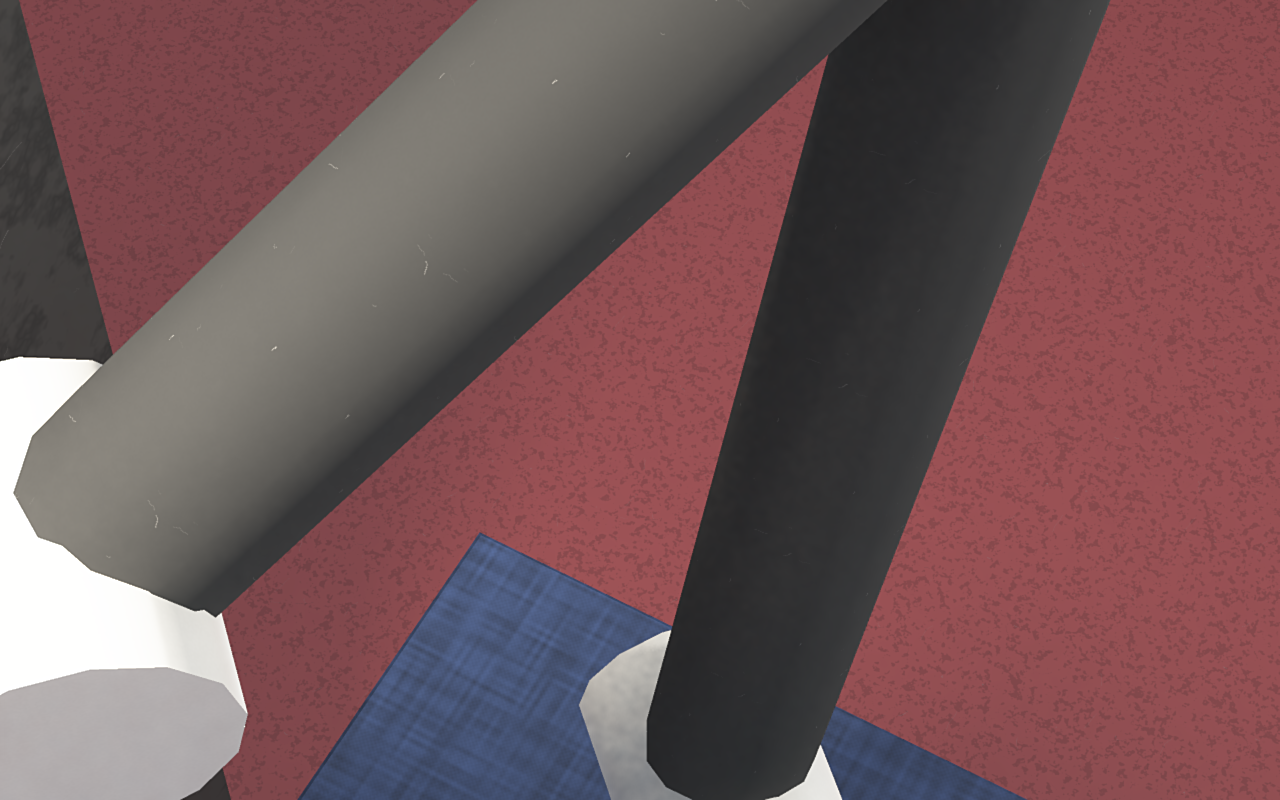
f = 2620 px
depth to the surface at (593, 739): 36 inches
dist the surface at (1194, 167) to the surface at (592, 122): 78 inches
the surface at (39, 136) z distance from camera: 42 inches
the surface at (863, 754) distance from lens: 42 inches
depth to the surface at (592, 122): 20 inches
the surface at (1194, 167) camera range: 95 inches
